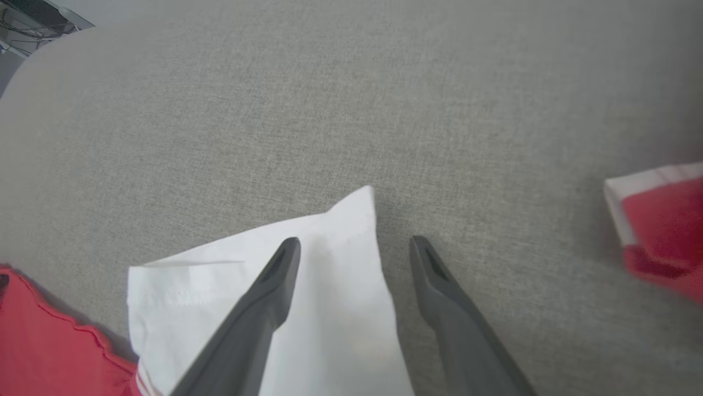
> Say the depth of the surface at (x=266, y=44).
around 16.3 centimeters
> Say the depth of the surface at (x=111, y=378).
around 13.4 centimeters
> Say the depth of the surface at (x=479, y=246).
around 10.6 centimeters
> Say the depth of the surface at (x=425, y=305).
around 8.5 centimeters
